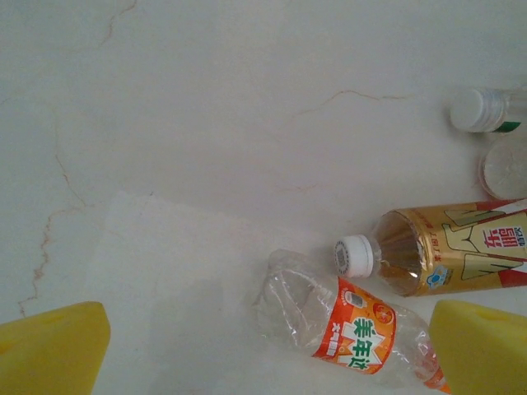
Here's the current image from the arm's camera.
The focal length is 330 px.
Input: What gripper opening do I need for the orange label at (357, 341) in centimeters? Format: JSON
Output: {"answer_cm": 4.1}
Input: Tell me the distance from the viewpoint to the brown tea bottle. Measure in centimeters. Format: JSON
Output: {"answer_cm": 21.4}
Input: Tell me the distance from the camera to the orange label at (357, 341). Measure in centimeters. Format: JSON
Output: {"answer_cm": 19.3}
